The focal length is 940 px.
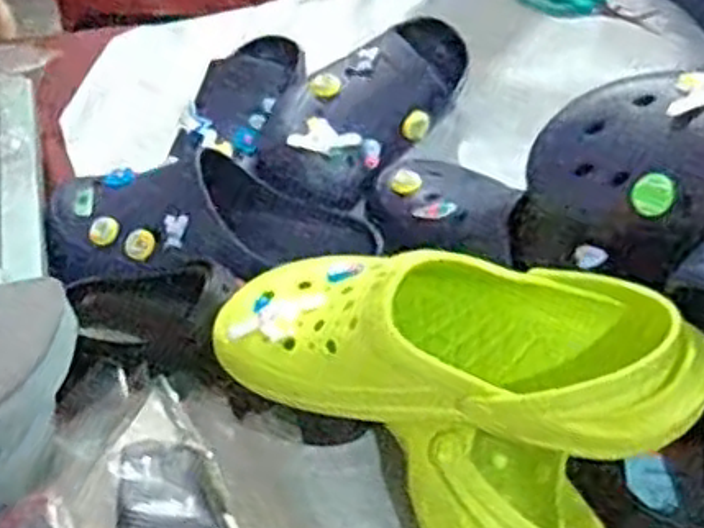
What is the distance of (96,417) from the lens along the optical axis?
643mm

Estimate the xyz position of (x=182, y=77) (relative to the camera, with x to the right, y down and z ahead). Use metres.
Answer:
(-0.185, -0.196, 1.006)

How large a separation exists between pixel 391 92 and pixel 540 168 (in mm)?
228

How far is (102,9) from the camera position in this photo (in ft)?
5.088

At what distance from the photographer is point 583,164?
0.622 meters

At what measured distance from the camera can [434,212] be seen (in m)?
0.764

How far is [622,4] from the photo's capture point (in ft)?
3.495

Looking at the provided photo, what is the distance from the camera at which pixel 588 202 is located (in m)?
0.617

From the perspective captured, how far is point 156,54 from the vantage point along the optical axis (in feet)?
3.370

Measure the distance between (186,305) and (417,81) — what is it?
0.303 metres

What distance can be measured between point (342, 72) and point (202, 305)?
11.15 inches

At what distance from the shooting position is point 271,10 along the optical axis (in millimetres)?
1105

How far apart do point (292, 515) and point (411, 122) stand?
1.217 ft

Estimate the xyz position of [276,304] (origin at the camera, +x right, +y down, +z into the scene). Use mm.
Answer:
(-51, 26, 602)

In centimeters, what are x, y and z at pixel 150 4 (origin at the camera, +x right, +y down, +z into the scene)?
(-33.7, -41.9, 154.4)

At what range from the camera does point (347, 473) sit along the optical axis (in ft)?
2.091
